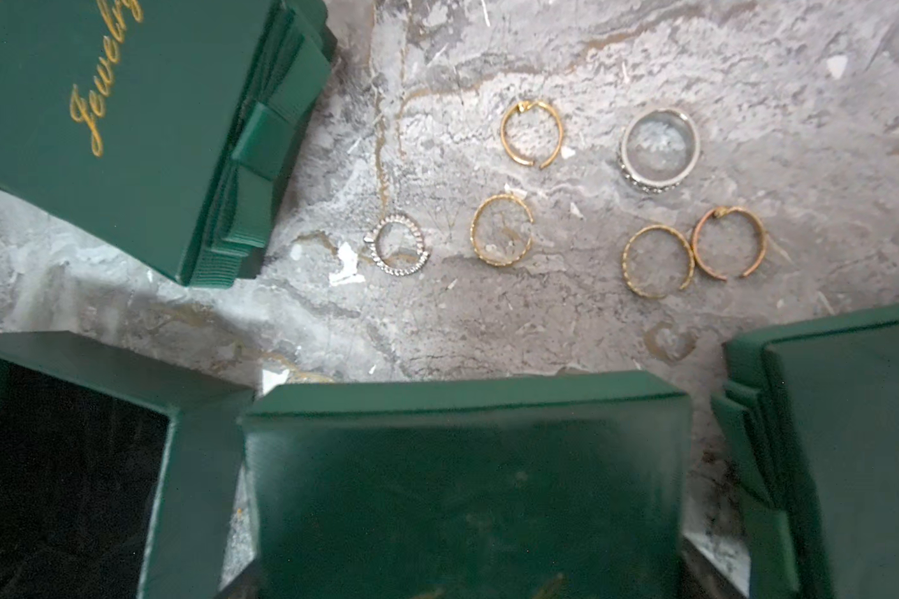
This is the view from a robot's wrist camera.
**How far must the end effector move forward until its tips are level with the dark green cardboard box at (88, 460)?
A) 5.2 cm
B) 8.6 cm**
A

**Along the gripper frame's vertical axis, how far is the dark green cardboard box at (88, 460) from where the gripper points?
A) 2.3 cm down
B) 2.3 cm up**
A

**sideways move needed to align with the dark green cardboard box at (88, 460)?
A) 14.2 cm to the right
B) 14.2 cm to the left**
B

